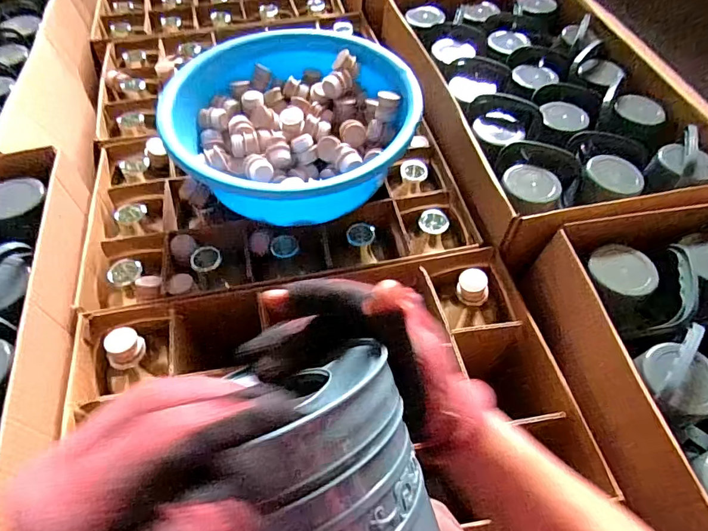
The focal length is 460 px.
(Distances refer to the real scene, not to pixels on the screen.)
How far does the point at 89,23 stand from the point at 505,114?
966mm

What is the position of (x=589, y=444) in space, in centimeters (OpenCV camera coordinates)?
(27.2, 20.6, 52.8)

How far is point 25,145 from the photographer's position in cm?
74.5

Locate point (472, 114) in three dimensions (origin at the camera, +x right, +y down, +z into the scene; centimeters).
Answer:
(20.3, -25.8, 78.3)

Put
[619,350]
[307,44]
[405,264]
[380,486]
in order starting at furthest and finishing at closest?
[307,44] > [405,264] > [619,350] > [380,486]

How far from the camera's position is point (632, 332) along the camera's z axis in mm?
616

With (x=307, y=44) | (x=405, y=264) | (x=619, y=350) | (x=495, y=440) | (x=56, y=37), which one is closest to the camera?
(x=495, y=440)

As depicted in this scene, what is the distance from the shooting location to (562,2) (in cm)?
98.3

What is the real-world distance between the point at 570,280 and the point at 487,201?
0.567ft

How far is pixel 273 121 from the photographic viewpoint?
2.470ft

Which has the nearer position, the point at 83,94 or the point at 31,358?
the point at 31,358

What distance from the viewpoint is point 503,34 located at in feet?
2.957

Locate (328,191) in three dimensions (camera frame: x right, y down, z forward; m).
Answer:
(-0.038, -0.107, 0.664)

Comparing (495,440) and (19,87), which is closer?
(495,440)

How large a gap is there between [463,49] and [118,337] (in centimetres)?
77.0

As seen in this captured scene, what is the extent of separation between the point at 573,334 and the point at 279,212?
431mm

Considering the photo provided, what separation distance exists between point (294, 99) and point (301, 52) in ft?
0.283

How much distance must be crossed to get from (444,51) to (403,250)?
435mm

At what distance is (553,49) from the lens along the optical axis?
891 millimetres

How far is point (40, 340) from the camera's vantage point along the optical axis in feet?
1.816

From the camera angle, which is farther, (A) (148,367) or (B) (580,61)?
(B) (580,61)

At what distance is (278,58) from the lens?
78.2 cm

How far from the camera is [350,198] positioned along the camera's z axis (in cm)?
67.7
